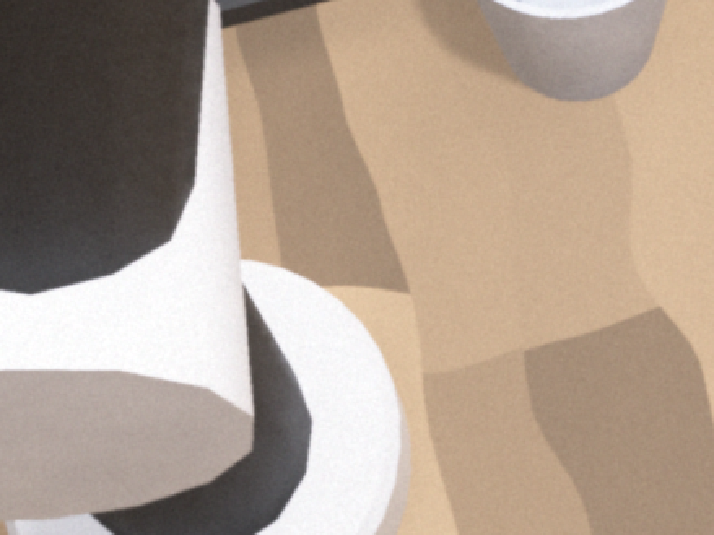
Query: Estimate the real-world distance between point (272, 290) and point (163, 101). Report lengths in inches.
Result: 10.4
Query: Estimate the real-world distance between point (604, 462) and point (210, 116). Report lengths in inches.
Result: 8.9
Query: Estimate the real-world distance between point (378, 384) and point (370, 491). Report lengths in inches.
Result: 1.4
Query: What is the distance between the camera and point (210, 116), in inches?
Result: 16.0
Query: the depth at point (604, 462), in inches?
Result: 22.5
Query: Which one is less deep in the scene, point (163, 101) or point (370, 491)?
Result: point (163, 101)
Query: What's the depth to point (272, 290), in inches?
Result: 22.8
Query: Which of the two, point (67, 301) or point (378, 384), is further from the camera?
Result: point (378, 384)
